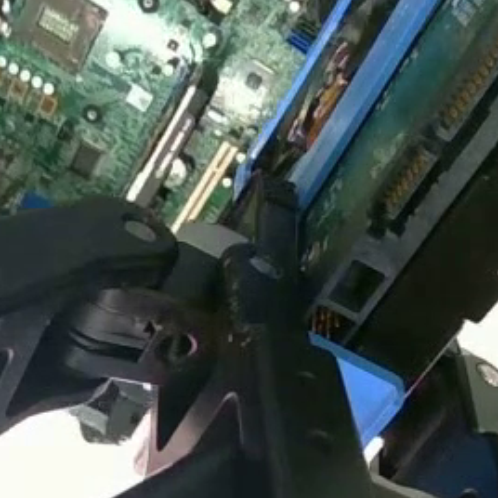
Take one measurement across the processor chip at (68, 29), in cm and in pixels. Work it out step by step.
Real size ≈ 4.1 cm
Edge pixels: (26, 4), (92, 44)
Size in the image = sqrt((92 - 26)^2 + (44 - 4)^2) = 77 px
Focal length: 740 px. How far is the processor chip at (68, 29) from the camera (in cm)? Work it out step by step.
Distance = focal length * real size / size in the image = 740 * 4.1 / 77 = 39.4 cm
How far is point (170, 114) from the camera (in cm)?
36.3
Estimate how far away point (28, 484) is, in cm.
63.0
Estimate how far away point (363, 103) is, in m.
0.132
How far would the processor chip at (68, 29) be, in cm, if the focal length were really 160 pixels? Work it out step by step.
Distance = focal length * real size / size in the image = 160 * 4.1 / 77 = 8.5 cm
